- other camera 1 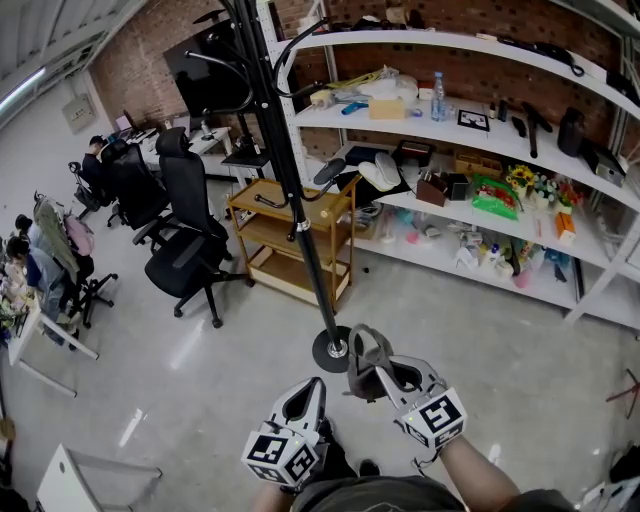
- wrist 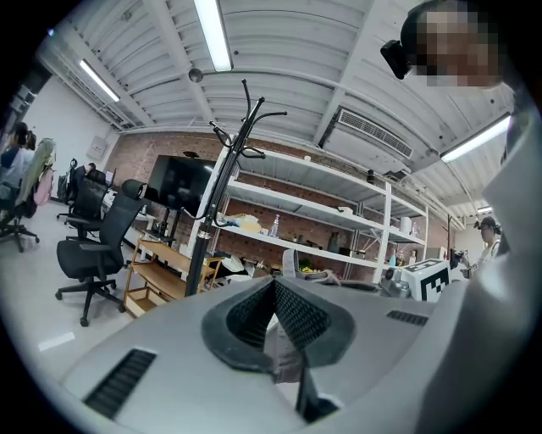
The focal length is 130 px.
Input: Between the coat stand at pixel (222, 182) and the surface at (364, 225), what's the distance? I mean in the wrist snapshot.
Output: Between the coat stand at pixel (222, 182) and the surface at (364, 225), the distance is 1.43 meters.
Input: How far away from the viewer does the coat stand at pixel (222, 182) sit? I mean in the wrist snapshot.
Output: The camera depth at the coat stand at pixel (222, 182) is 0.49 meters.
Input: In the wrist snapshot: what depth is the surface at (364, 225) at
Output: The z-distance from the camera to the surface at (364, 225) is 1.21 meters.
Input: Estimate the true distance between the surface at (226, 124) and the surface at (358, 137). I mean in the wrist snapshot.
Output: Straight-line distance, the surface at (226, 124) to the surface at (358, 137): 2.09 meters.
